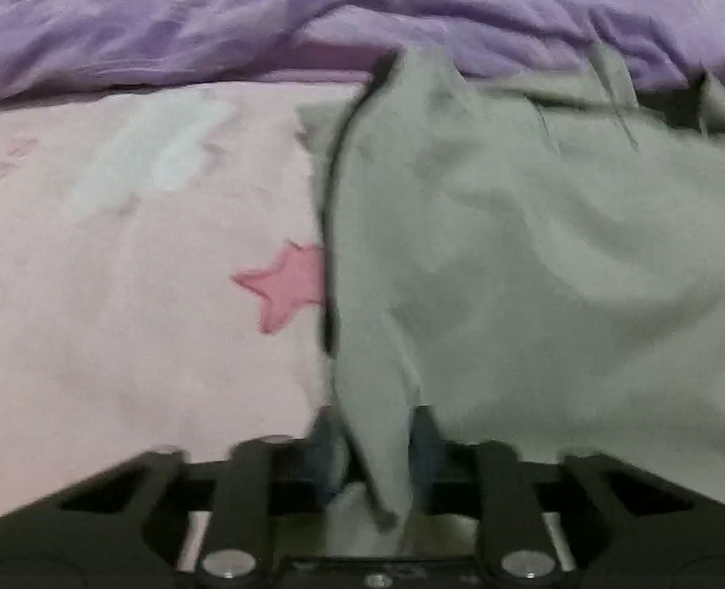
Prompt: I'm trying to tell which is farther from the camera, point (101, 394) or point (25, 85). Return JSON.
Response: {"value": "point (25, 85)"}

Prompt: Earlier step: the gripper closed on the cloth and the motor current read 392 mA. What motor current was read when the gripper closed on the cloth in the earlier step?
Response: The motor current read 392 mA.

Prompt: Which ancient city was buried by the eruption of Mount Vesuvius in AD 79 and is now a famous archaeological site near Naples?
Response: The city was Pompeii.

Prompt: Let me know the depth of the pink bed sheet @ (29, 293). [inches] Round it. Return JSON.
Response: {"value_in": 8}

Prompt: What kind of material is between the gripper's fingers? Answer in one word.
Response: Fabric

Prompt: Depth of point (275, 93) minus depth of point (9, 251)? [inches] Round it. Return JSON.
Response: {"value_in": 5}

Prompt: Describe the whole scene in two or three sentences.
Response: A black gripper reaches over a bed or similar soft surface covered in pale pink fabric with a pink star on it. A grey-green piece of cloth with a dark strip along its left side lies in front of the gripper. Rumpled purple fabric runs across the back.

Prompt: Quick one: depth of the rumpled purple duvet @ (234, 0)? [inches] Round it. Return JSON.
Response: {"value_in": 14}

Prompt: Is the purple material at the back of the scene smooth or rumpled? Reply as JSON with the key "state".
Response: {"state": "rumpled"}

